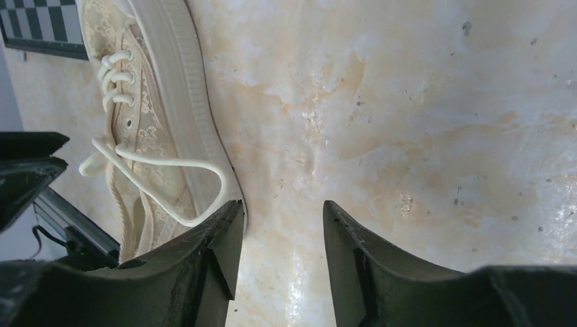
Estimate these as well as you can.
Prompt: Sorting detections by x ascending, would the shoe at (161, 157) come before or after an object sitting exactly at the image centre?
Response: Before

Prompt: Moving the chessboard at (41, 24) which way, left or right, would make it more off-centre in the picture?
Response: Left

Prompt: If each half of the frame held a separate inventory, which half's inventory, left or right, would contain the chessboard at (41, 24)?
Response: Left

